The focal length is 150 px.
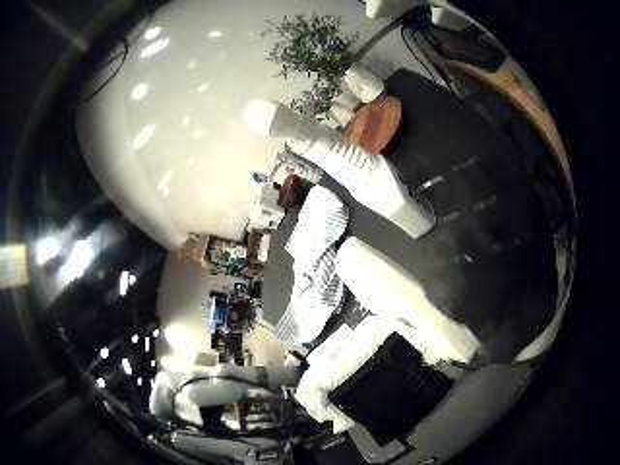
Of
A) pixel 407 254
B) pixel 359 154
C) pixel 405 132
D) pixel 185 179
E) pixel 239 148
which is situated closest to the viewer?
pixel 359 154

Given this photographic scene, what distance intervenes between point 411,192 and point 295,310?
0.471 meters

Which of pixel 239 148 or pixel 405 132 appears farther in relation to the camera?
pixel 239 148

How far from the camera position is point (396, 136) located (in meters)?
0.286

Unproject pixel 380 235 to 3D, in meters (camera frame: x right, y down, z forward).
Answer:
(0.149, 0.012, 0.278)

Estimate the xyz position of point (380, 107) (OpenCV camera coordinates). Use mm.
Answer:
(207, -345, 305)

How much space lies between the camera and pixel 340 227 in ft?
1.186

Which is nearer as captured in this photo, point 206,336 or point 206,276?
point 206,336

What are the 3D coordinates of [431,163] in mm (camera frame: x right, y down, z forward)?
(229, -122, 202)

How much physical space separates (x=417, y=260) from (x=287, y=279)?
1.675 feet

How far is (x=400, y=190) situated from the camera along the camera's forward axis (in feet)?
0.414

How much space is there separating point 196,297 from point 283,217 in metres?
5.785

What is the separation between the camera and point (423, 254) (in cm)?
19.1

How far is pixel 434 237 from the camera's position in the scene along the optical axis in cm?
18.0

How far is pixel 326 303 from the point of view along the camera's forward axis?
299 mm

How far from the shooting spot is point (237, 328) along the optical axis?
3793 mm

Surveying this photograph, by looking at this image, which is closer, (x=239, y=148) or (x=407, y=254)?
(x=407, y=254)

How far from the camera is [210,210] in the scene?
154.6 centimetres

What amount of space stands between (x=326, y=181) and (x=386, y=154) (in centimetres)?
27.1

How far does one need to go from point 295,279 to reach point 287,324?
16.1cm

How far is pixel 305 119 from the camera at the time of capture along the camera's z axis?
10.2 cm

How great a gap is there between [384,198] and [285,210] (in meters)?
0.801

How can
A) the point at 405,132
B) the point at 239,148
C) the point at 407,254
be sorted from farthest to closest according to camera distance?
the point at 239,148
the point at 405,132
the point at 407,254
